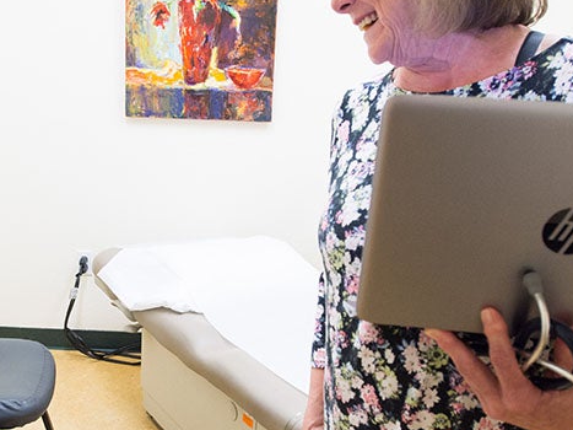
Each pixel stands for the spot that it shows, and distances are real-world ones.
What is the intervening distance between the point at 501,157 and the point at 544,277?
12 centimetres

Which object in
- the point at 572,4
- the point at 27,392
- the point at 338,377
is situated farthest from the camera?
the point at 572,4

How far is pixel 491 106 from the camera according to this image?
61cm

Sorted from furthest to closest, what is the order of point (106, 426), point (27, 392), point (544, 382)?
1. point (106, 426)
2. point (27, 392)
3. point (544, 382)

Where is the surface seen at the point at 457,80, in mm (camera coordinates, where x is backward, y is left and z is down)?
(-853, -200, -162)

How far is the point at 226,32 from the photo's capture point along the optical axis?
2.53 m

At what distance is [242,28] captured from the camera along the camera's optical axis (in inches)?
99.8

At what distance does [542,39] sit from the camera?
2.68ft

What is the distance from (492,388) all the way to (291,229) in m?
2.08

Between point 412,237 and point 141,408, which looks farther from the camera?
point 141,408

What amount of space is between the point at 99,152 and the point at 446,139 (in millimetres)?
2177

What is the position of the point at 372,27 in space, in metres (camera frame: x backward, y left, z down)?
(-0.89, -0.10, -0.24)

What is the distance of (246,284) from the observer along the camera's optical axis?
2.21 m

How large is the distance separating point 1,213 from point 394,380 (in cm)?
218

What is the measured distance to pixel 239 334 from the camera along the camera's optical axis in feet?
6.35

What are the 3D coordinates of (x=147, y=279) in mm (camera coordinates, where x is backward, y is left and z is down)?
(-2192, 472, 217)

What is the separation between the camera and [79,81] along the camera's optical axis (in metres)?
2.52

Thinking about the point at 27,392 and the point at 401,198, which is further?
the point at 27,392

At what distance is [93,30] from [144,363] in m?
1.27

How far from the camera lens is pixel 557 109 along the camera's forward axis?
0.62 meters

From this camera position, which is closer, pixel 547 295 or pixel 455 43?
pixel 547 295

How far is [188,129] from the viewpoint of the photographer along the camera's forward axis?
8.61 feet

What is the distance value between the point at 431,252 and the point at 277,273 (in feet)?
5.55
